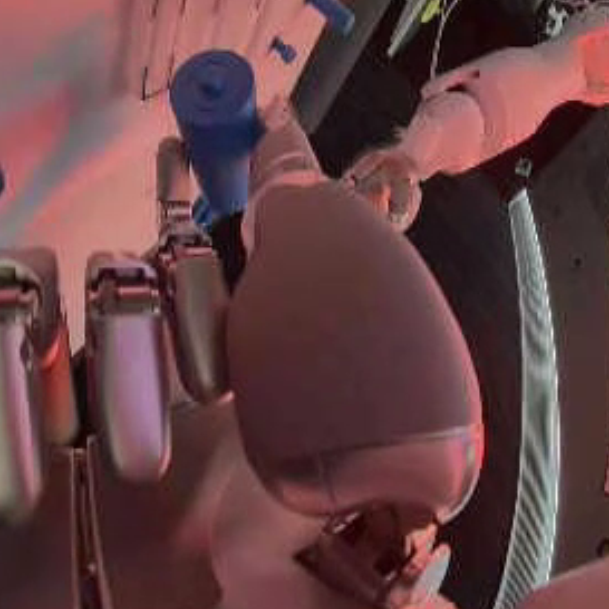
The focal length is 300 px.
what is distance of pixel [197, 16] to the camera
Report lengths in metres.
0.105 metres
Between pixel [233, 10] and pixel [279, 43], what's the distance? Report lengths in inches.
3.8 inches
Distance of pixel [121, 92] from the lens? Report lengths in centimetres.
11.4 centimetres
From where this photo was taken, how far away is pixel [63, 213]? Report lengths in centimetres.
13.1 centimetres
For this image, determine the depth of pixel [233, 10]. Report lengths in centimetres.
12.1 centimetres
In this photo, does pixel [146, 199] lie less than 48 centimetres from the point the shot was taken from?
Yep
